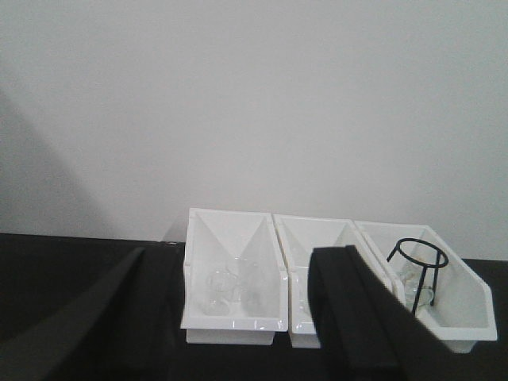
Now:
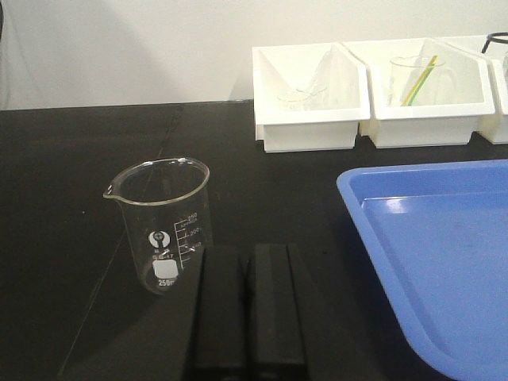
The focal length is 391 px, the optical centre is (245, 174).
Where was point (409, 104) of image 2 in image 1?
hidden
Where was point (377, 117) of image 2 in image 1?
[292, 330]
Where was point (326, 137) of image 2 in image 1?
[246, 336]
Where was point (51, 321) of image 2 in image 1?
out of view
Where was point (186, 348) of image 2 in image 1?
on the gripper
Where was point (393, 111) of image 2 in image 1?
[306, 326]
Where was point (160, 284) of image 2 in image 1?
out of view
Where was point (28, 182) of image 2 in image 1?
out of view
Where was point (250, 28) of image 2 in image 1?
[190, 184]
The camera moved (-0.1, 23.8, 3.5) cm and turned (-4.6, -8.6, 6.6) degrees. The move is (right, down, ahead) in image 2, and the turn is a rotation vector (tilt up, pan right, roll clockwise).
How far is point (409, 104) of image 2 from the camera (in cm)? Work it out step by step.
Match in image 1: hidden, so can't triangulate
Depth ~ 61.9 cm
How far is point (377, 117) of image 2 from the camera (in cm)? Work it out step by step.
Match in image 1: (292, 330)
Lens distortion: small
With the camera's turn undone = (292, 330) rotated by (4.6, 8.6, -6.6) degrees = (367, 289)
Parallax in y = 289 - 117 = 172 px
Pixels from centre = 289 - 174 = 115 px
Depth = (focal length * move down - pixels from centre * move ahead) / parallax = (391 * 23.8 - 115 * 3.5) / 172 = (9305.8 - 402.5) / 172 = 8903.3 / 172 = 51.8 cm
